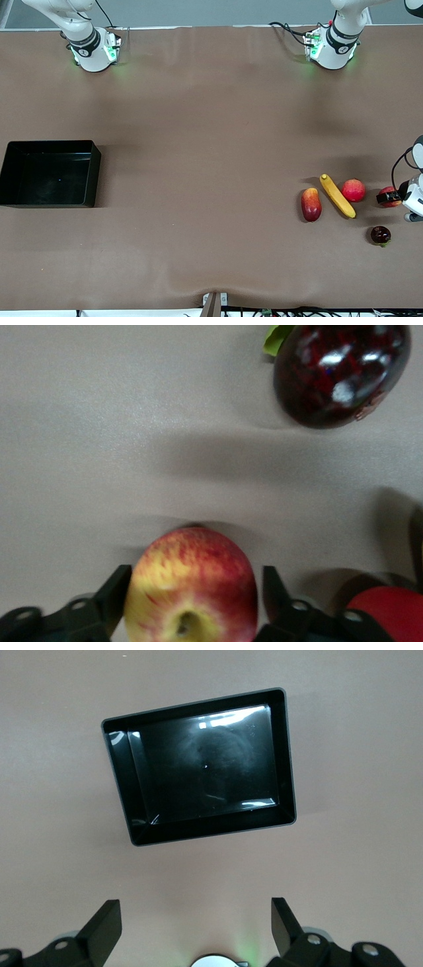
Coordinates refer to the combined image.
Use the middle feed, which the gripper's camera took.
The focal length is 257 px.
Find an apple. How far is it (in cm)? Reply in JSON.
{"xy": [192, 579], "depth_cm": 11.8}
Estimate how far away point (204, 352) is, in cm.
16.0
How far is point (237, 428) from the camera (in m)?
0.167
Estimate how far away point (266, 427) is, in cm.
16.6
